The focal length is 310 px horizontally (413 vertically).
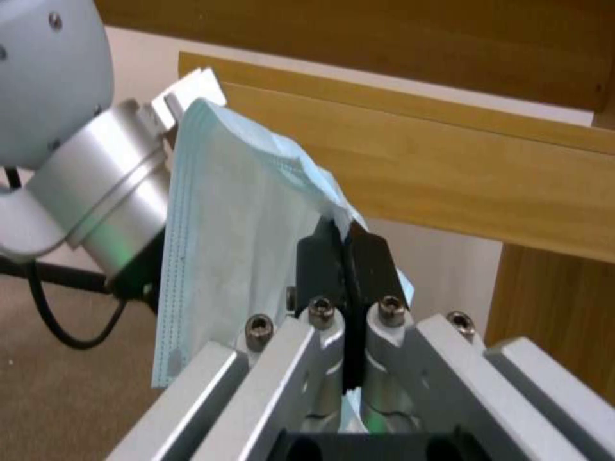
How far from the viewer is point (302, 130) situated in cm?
30.3

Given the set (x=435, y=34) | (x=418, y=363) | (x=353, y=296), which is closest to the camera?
(x=418, y=363)

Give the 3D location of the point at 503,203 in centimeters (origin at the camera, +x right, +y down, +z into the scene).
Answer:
(19.5, -1.9, 30.9)

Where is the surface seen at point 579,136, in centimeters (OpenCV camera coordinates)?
(26.1, -6.7, 29.7)

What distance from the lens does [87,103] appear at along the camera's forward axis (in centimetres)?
15.9

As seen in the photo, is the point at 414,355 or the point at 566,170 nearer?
the point at 414,355

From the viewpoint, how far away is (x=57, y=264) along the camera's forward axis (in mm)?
1024

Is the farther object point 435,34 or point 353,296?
point 435,34

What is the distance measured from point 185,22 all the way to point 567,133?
0.602 meters

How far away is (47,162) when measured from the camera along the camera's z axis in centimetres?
15.4

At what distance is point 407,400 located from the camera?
0.089m

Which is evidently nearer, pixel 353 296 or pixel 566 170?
pixel 353 296

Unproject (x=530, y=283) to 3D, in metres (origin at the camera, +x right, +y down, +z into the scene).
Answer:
(0.424, 0.079, 0.589)

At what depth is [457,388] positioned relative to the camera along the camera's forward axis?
0.217ft

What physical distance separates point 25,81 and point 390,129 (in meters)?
0.264

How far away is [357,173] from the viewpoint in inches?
12.12

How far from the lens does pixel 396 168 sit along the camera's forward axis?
0.306 metres

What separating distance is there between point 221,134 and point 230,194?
0.069 ft

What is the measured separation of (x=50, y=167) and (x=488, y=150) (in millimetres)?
341

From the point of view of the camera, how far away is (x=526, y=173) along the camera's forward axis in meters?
0.304

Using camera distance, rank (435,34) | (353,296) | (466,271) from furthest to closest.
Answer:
1. (466,271)
2. (435,34)
3. (353,296)

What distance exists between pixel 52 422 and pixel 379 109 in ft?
2.476

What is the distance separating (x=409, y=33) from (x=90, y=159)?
0.561 metres
